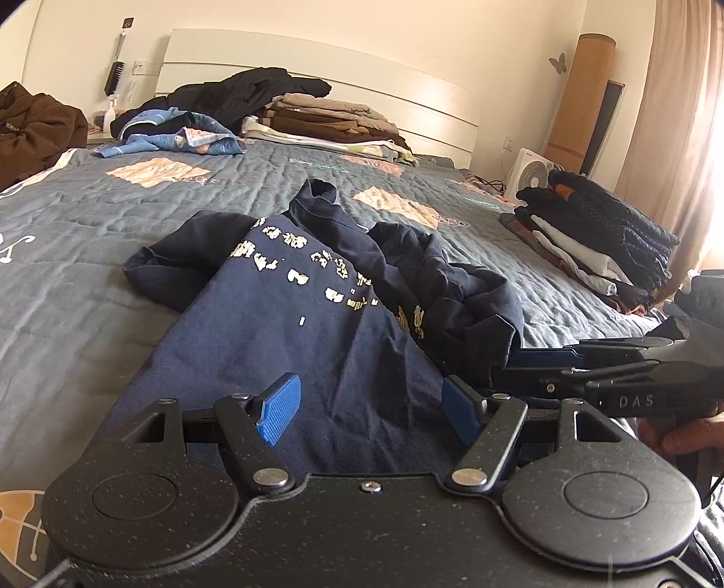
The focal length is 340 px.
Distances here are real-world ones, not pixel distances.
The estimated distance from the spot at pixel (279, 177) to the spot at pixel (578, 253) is 687 mm.
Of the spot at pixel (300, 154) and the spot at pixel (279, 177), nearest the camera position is the spot at pixel (279, 177).
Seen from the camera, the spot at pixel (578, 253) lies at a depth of 652 mm.
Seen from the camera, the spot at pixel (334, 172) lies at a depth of 871 mm.
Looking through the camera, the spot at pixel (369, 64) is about 1411 mm away.
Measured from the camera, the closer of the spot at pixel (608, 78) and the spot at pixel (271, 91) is the spot at pixel (271, 91).
